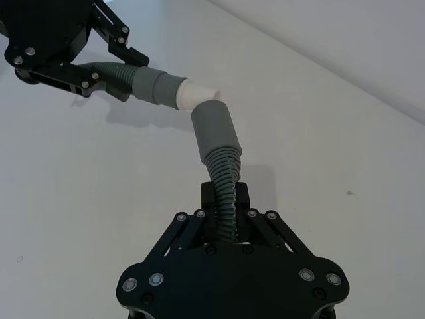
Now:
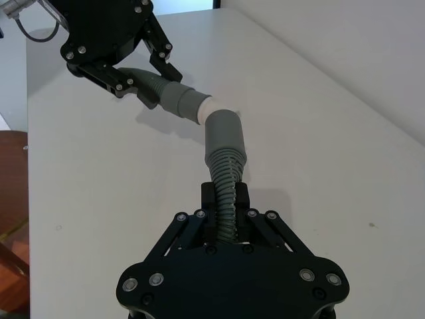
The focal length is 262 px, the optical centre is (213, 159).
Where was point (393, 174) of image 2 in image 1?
[363, 138]
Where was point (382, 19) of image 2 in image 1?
out of view
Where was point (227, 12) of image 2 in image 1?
out of view
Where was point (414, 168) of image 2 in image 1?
[382, 129]
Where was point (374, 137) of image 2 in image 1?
[341, 103]
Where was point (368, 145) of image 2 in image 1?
[335, 113]
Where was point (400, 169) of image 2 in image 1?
[369, 132]
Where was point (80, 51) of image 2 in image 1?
moved
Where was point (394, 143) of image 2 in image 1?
[360, 107]
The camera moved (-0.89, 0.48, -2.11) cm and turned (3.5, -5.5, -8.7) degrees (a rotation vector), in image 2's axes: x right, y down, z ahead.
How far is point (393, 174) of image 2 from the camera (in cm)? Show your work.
Match in image 1: (363, 138)
Lens distortion: small
With the camera's turn undone = (363, 138) rotated by (-3.5, 5.5, 8.7) degrees = (399, 180)
Disparity in x = 399 - 393 = 6 px, too small to triangulate
Estimated depth: about 32.4 cm
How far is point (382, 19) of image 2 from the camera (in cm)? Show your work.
Match in image 1: out of view, so can't triangulate
Estimated depth: about 40.1 cm
